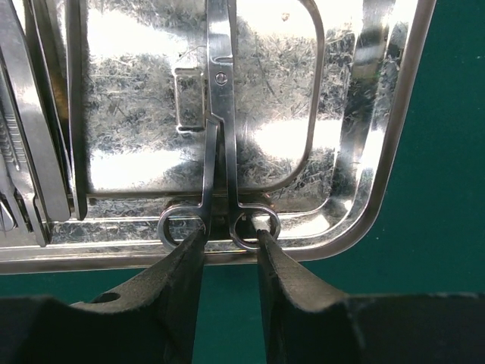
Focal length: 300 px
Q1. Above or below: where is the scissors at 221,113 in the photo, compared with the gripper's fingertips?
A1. above

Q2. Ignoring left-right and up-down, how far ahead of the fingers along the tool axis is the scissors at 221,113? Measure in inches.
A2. 1.2

